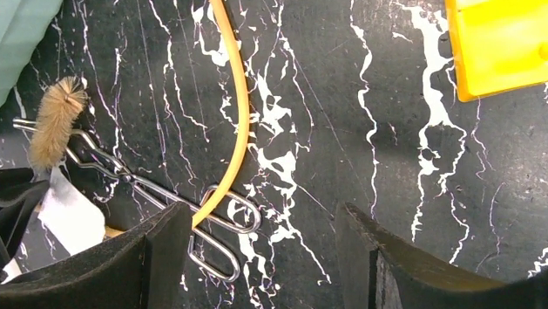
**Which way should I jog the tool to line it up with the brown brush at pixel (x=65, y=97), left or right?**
left

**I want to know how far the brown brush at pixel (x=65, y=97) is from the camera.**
about 29.2 centimeters

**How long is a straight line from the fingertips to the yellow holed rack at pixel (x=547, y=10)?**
about 14.8 centimeters

